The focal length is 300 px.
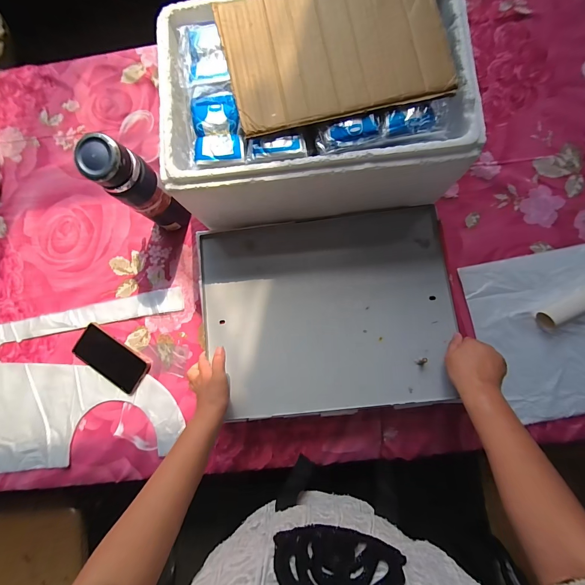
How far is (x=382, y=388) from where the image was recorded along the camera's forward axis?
0.501m

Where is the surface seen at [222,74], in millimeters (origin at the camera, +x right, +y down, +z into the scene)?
(-91, -282, 392)

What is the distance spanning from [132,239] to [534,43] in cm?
92.4

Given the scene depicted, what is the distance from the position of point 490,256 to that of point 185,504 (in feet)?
2.135

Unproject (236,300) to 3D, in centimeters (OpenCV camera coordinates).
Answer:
(-10.1, 1.4, 54.6)

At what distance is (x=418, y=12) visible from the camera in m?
0.379

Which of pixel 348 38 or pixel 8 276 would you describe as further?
pixel 8 276

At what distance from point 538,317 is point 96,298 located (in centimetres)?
89.0

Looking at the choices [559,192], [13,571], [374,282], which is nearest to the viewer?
[374,282]

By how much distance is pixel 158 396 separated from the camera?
0.625 m

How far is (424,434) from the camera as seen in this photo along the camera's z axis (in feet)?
1.875

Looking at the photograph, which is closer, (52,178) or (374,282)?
(374,282)

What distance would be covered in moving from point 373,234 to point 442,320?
0.186m

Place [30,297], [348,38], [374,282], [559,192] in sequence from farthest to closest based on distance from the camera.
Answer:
[30,297] > [559,192] > [374,282] > [348,38]

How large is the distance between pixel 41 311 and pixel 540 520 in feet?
2.900

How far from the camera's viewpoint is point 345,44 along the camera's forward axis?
384 mm

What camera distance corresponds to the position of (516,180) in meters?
0.598

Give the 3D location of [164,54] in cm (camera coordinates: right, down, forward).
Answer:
(-18.1, -33.7, 42.9)

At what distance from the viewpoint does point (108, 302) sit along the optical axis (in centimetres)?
65.6

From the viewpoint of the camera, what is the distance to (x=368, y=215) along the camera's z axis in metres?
0.530

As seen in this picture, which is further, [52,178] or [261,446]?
[52,178]

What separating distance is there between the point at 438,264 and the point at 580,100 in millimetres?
469

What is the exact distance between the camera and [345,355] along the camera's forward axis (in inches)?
20.33
